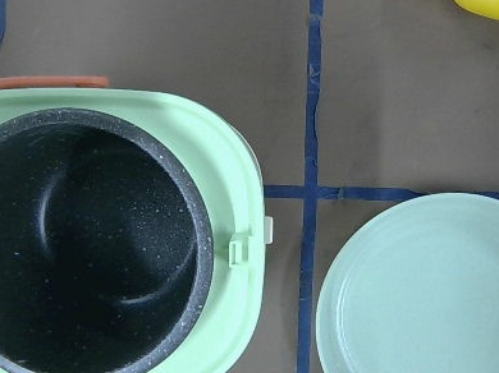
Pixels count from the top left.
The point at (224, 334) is 15.3cm above the table.
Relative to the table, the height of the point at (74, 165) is 7.3cm.
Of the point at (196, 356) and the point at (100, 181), the point at (100, 181) is lower.
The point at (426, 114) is 0.0cm above the table.
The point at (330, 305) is 1.9cm above the table.
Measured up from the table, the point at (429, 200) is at 2.2cm.
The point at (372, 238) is 1.8cm above the table.
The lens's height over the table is 46.1cm.
